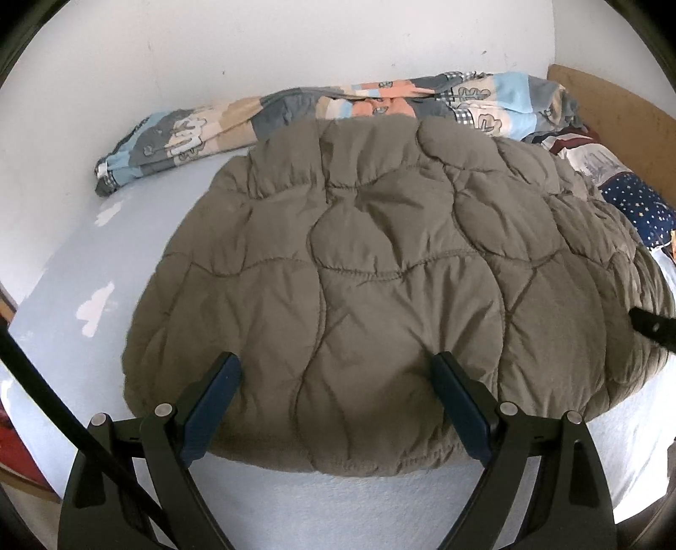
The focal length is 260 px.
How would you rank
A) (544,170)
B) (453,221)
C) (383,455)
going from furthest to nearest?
(544,170) → (453,221) → (383,455)

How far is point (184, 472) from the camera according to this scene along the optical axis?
0.141 ft

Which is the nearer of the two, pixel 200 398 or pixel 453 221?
pixel 200 398

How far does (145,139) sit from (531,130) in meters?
1.247

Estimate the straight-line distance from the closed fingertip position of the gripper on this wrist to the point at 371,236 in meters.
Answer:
0.071

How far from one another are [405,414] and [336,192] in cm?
16.5

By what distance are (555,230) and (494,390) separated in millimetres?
130

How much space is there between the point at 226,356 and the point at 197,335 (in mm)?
39

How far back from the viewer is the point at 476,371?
10.2 centimetres

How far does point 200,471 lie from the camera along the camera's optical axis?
142mm

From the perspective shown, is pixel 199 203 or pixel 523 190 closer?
pixel 523 190

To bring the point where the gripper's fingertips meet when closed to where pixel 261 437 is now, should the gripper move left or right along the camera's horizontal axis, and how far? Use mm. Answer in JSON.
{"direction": "left", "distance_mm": 35}

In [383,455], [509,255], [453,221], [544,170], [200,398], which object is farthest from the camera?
[544,170]

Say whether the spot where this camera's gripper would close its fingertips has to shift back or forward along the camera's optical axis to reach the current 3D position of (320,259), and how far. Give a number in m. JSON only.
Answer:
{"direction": "forward", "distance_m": 0.021}

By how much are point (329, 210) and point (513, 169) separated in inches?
6.89

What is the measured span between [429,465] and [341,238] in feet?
0.450

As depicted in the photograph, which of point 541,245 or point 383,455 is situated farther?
point 541,245

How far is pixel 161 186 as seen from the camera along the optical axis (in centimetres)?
54.3

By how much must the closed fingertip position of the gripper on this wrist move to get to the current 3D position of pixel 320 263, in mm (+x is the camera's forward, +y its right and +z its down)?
(19, -9, -46)

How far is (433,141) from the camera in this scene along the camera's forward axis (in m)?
0.192

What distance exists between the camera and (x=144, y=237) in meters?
0.375

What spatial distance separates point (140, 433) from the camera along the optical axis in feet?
0.167

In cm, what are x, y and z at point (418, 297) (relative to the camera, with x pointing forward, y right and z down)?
(12.7, 4.2, 0.7)

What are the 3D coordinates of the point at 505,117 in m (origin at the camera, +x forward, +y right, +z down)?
(0.526, 0.498, -0.486)

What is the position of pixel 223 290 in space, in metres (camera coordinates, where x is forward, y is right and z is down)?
(0.148, -0.068, 0.004)

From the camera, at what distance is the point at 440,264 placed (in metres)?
0.135

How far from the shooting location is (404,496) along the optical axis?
128 millimetres
